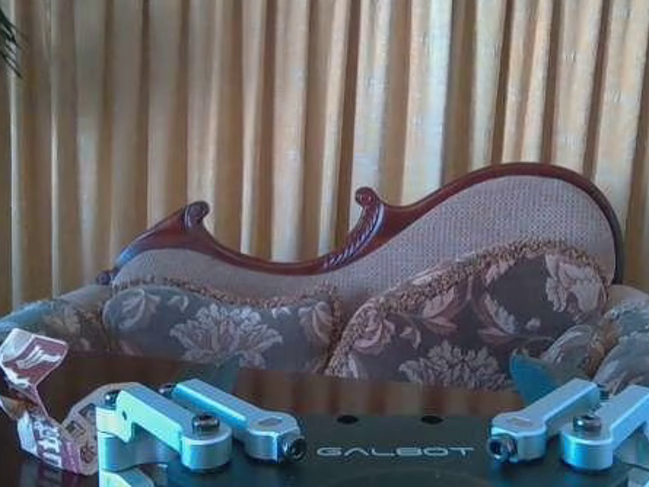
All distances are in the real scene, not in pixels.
From point (85, 171) to point (544, 209) it is 1.93 m.
Point (544, 209) is at a depth of 1.69 m.
Point (69, 187) sits 2.54 m from the camera.
The distance from the camera to point (140, 95) comes out to 2.45 m.
The distance from the camera to point (605, 267) is 1.69 m.
The actual distance between point (605, 267) and point (69, 187) is close to 2.17 m.
Point (248, 161) lies at roughly 2.42 m from the camera.
The estimated depth of point (506, 147) from the camera is 2.30 m.
